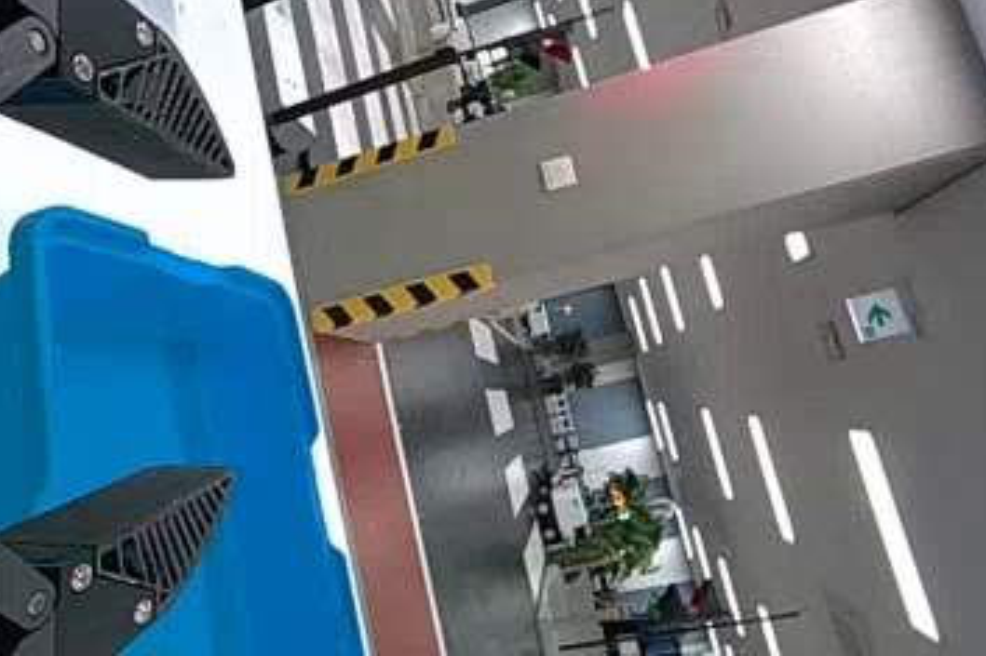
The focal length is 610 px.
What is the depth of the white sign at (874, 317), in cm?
278.5
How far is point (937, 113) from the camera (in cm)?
216.1
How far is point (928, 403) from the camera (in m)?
3.06
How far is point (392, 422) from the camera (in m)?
3.38
